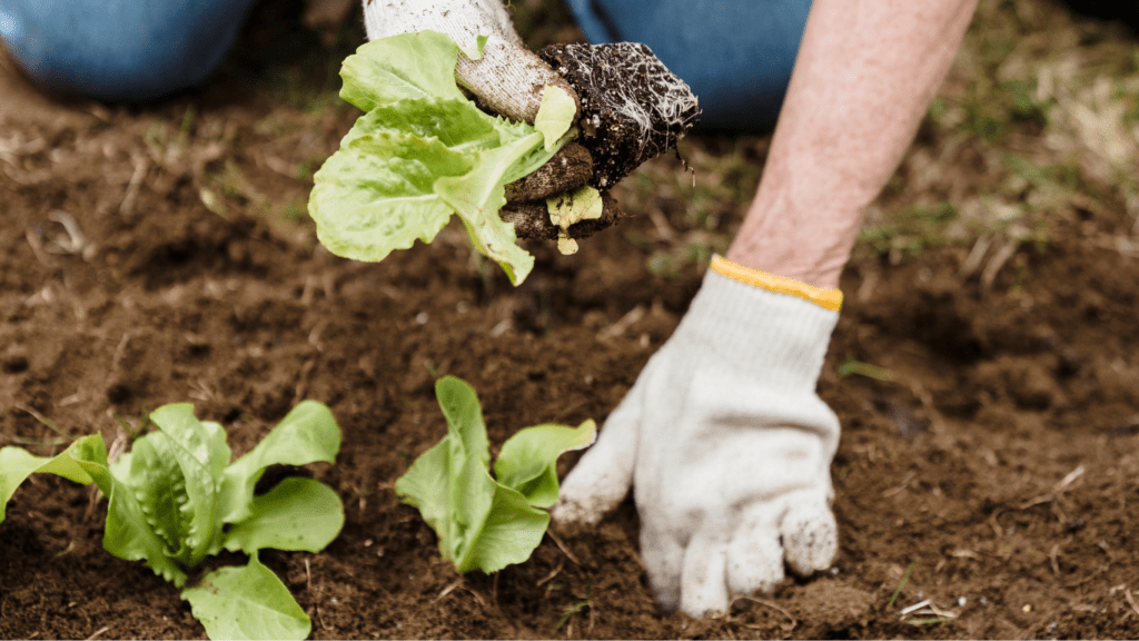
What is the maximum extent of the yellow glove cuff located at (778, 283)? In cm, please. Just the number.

8.6

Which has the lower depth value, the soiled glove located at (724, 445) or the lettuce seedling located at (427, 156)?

lettuce seedling

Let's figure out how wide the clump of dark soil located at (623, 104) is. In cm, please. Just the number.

5.6

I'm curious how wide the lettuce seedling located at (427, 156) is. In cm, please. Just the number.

12.7

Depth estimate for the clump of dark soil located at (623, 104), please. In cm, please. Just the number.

48.6

